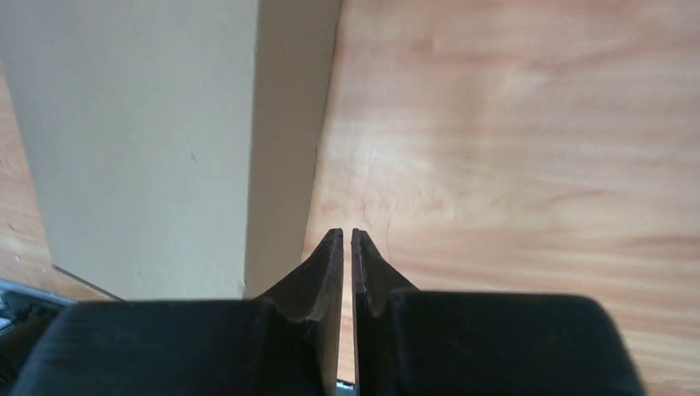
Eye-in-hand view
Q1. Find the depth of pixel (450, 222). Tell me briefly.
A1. The camera sees pixel (450, 222) at a depth of 0.215 m.

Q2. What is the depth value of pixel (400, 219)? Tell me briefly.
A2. Along the camera's viewing axis, pixel (400, 219) is 0.226 m out.

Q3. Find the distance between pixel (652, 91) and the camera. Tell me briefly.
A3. In this image, the depth of pixel (652, 91) is roughly 0.158 m.

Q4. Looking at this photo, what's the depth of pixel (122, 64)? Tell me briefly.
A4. The estimated depth of pixel (122, 64) from the camera is 0.182 m.

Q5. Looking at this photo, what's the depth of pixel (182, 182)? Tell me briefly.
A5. In camera coordinates, pixel (182, 182) has a depth of 0.197 m.

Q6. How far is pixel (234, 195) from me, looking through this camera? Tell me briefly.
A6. From where the picture was taken, pixel (234, 195) is about 0.187 m away.

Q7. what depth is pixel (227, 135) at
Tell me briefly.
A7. The estimated depth of pixel (227, 135) from the camera is 0.174 m.

